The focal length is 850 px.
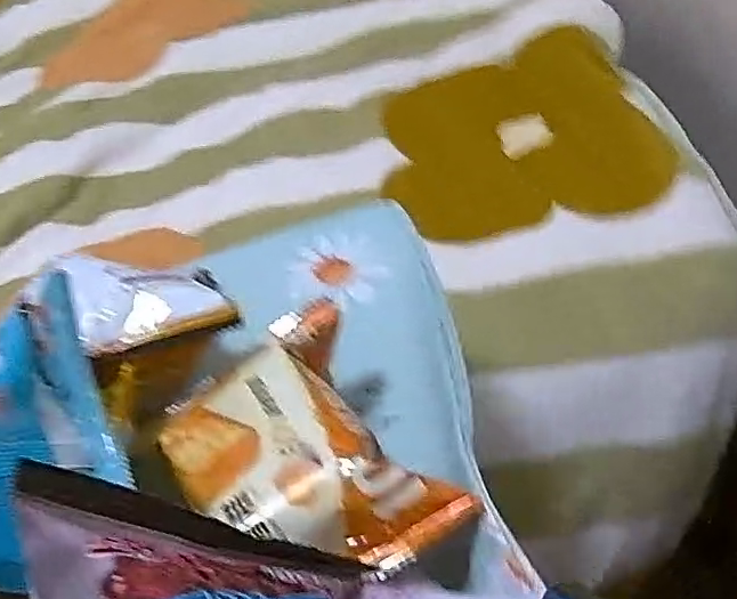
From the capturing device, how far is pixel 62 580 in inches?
7.61

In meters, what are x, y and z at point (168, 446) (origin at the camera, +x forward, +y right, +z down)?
(0.293, -0.071, 0.052)

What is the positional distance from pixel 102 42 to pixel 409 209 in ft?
1.67

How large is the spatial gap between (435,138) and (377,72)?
0.14m

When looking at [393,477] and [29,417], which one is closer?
[29,417]

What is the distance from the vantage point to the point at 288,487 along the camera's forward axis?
26.8 cm

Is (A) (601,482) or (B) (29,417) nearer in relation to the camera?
(B) (29,417)

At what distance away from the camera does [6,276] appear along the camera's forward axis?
2.394ft

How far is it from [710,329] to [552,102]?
0.832 ft

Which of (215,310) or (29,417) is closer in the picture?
(29,417)

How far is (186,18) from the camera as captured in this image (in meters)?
0.98

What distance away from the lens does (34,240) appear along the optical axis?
0.76 metres

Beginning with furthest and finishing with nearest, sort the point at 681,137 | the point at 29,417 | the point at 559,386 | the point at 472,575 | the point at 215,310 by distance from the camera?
the point at 681,137 > the point at 559,386 > the point at 215,310 > the point at 472,575 > the point at 29,417

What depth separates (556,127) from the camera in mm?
732

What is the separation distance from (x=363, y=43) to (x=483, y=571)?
0.73 meters

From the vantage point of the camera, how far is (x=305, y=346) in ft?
1.05

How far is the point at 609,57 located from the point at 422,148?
219 mm

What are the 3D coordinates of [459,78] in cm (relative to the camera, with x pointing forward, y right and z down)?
(81.1, 9.1, -21.7)

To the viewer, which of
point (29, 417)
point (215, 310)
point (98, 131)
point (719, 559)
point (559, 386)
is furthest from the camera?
point (719, 559)

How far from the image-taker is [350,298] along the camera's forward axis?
15.88 inches

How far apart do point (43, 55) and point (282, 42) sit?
1.072ft

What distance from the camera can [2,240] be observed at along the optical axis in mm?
756

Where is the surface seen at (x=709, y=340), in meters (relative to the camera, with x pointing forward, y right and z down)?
(0.624, 0.266, 0.026)
